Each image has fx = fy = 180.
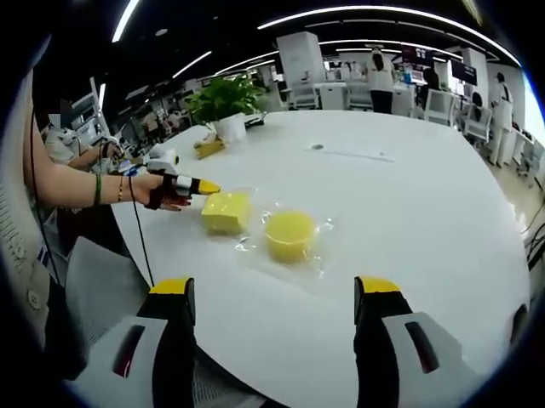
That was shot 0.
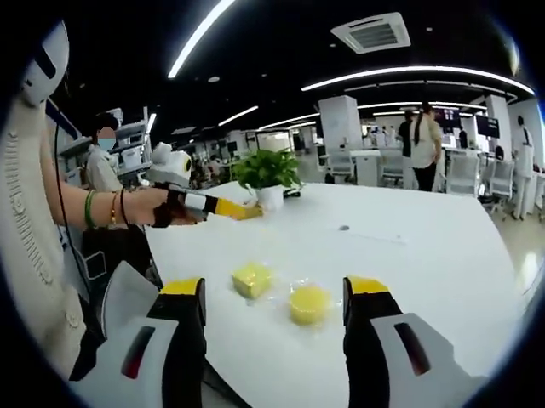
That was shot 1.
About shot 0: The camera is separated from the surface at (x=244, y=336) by 18.6 cm.
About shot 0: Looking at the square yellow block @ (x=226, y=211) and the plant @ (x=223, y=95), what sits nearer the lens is the square yellow block.
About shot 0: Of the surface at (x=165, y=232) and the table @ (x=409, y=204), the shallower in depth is the table @ (x=409, y=204).
